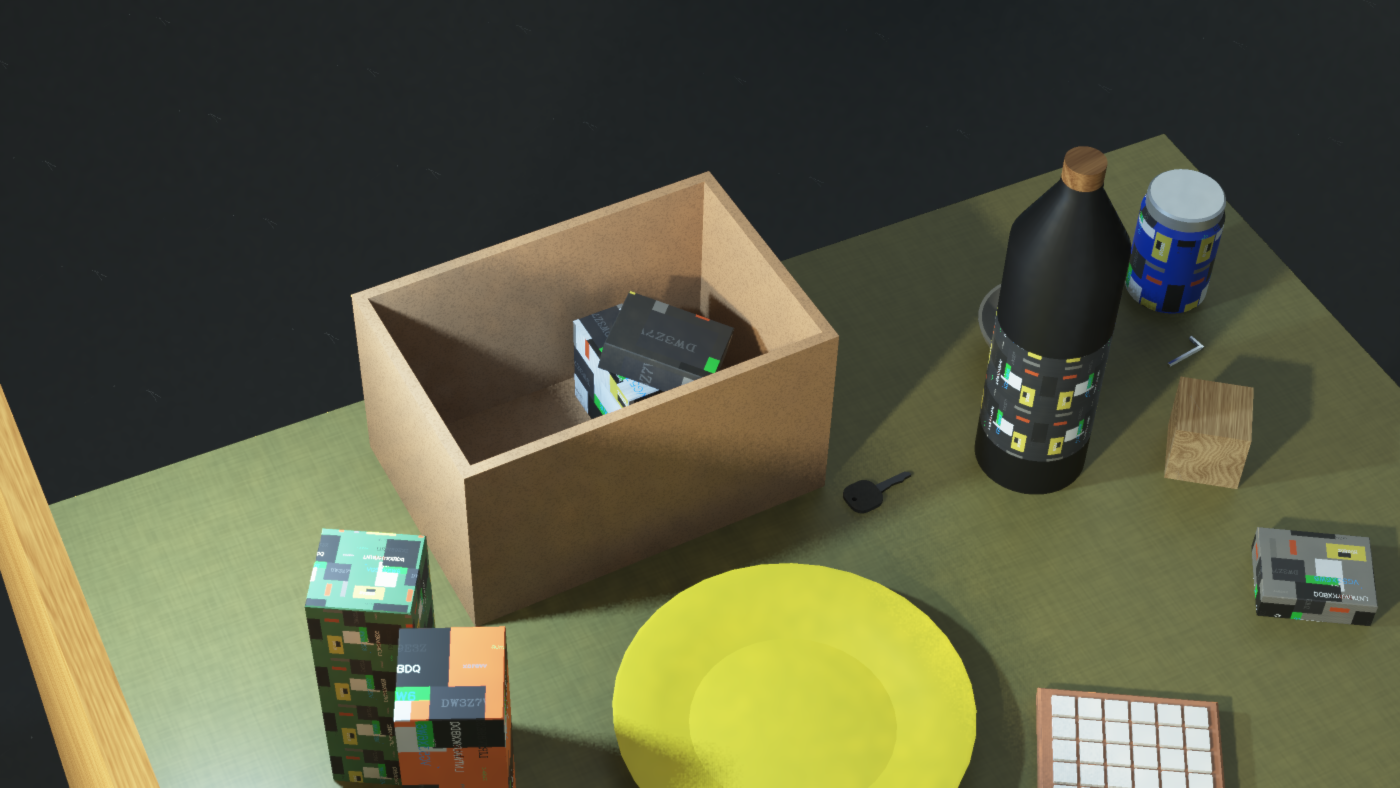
1. Of pixel (374,25) and the jar located at (1176,241), which has the smaller depth?
A: pixel (374,25)
B: the jar located at (1176,241)
B
2. Pick the nearer of the hex key located at (1189,353) and the box located at (364,642).
A: the box
B: the hex key
A
3. Find the distance between pixel (1050,249) and the cube located at (1209,432).
A: 0.24 meters
B: 0.14 meters
C: 0.09 meters
D: 0.41 meters
A
